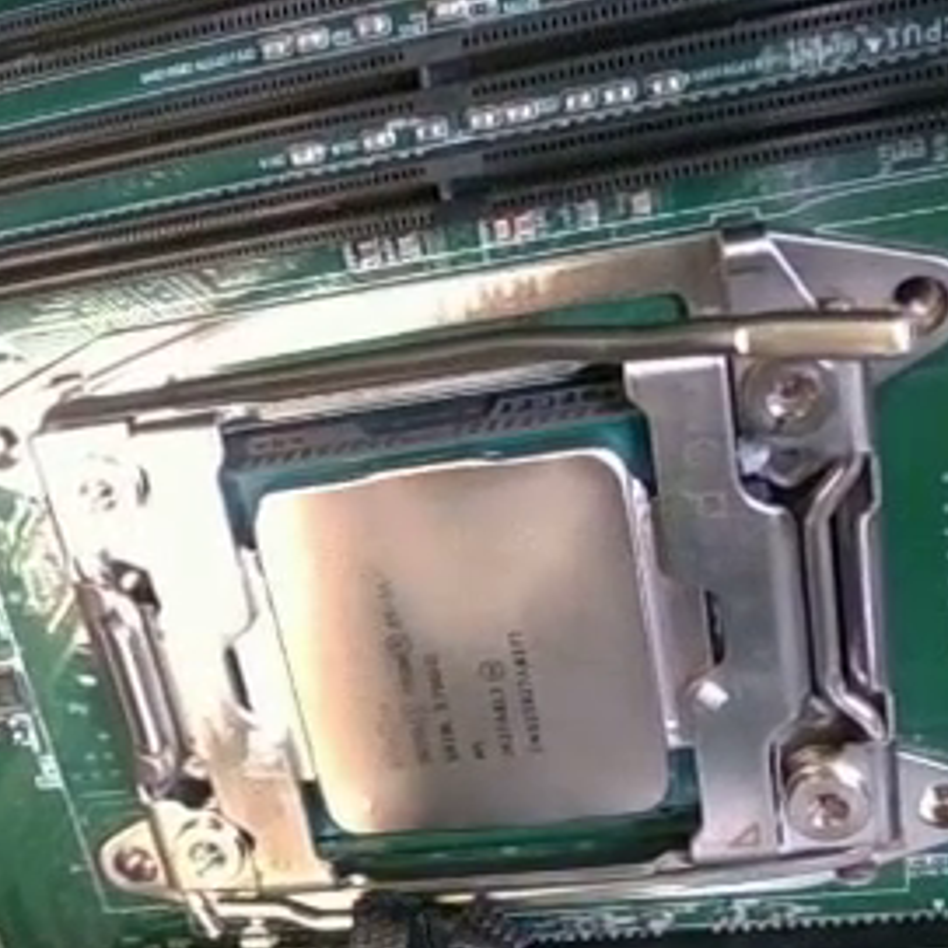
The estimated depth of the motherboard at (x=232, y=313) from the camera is 0.14 meters.
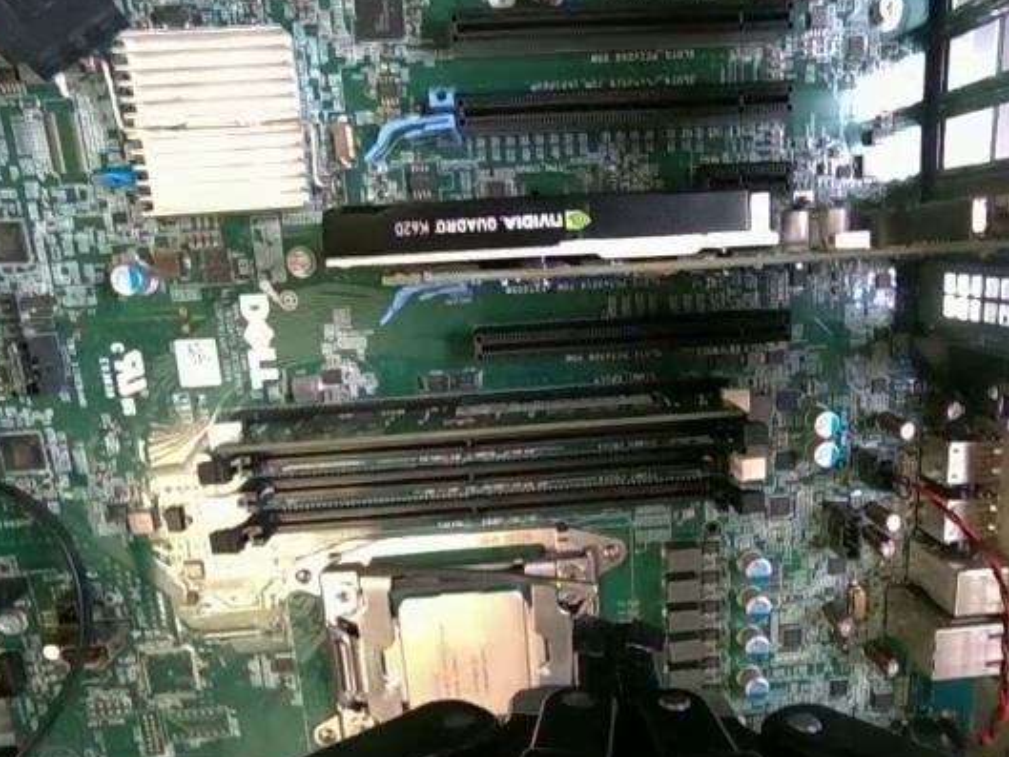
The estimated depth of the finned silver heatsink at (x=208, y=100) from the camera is 0.19 meters.
